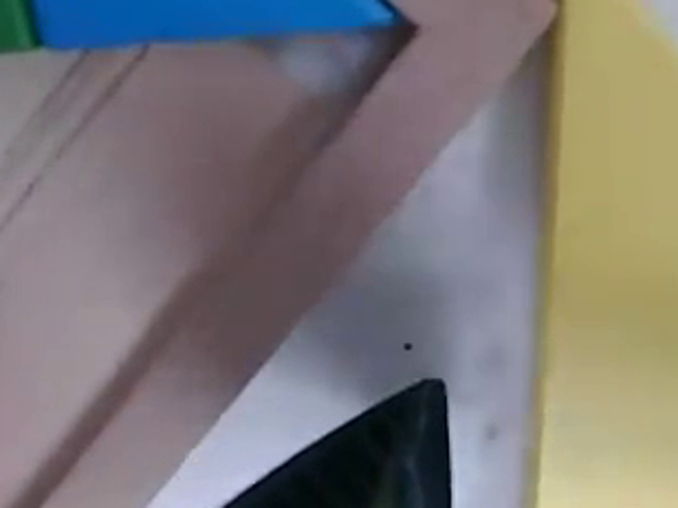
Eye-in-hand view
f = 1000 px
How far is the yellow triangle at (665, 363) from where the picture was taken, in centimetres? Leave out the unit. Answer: 13.1
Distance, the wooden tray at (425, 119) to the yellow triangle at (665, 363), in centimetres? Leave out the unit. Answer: 4.8
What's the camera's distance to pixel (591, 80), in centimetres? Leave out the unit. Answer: 11.9
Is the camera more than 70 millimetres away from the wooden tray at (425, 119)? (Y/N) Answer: Y.
